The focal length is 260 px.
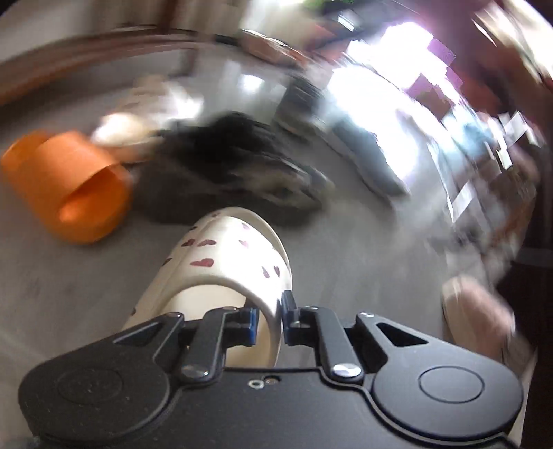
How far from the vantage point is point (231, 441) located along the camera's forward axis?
0.037 m

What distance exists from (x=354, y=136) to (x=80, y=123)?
0.540 m

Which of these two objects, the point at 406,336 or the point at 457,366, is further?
the point at 406,336

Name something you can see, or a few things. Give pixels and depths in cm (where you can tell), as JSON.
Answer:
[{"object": "orange foam slide", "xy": [69, 186], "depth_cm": 17.6}, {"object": "pinkish slipper", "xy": [479, 318]}, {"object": "grey shoe", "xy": [366, 159], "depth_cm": 48.5}, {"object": "black-and-grey sneaker", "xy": [234, 172]}]

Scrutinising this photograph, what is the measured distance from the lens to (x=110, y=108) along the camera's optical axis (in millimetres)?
379

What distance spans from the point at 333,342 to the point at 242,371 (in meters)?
0.031

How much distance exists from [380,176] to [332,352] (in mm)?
474

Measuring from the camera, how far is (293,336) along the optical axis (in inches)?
3.89

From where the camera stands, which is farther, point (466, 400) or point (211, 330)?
point (211, 330)

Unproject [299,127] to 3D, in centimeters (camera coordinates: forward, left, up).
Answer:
(49.5, -4.5, 22.2)

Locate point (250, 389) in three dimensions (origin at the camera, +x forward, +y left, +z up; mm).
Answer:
(54, 7, -37)

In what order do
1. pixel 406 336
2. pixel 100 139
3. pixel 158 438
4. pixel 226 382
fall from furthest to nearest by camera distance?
1. pixel 100 139
2. pixel 406 336
3. pixel 226 382
4. pixel 158 438

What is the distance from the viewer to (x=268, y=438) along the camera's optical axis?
39mm

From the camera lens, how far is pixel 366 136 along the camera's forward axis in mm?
484

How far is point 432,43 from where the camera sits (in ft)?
7.194

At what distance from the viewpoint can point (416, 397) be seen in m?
0.045

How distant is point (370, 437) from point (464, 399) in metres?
0.026

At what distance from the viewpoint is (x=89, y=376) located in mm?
47
